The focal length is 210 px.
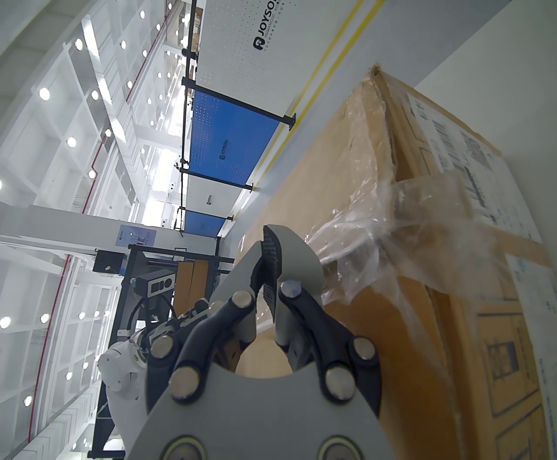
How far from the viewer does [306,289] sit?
3.42 inches

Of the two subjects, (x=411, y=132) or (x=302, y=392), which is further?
(x=411, y=132)

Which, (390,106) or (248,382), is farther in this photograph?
(390,106)

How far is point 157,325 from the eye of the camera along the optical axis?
36.3 cm

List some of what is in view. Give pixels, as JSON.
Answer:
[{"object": "box", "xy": [391, 326]}]

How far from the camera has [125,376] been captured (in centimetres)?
35.8

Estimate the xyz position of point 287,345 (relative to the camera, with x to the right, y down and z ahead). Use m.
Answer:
(0.009, 0.048, 0.087)

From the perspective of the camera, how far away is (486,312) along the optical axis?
0.068 meters

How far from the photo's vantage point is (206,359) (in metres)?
0.061

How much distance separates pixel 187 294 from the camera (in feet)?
2.879

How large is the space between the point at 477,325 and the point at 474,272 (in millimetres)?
19

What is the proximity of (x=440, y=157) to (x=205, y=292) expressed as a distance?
3.013ft

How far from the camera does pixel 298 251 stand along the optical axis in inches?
3.77

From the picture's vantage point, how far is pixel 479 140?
12.8cm

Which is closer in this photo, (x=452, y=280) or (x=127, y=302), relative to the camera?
(x=452, y=280)

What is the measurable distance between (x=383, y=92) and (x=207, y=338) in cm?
13.0

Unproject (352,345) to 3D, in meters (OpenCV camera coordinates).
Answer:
(0.027, 0.036, 0.066)

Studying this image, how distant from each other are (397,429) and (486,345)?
1.66 inches
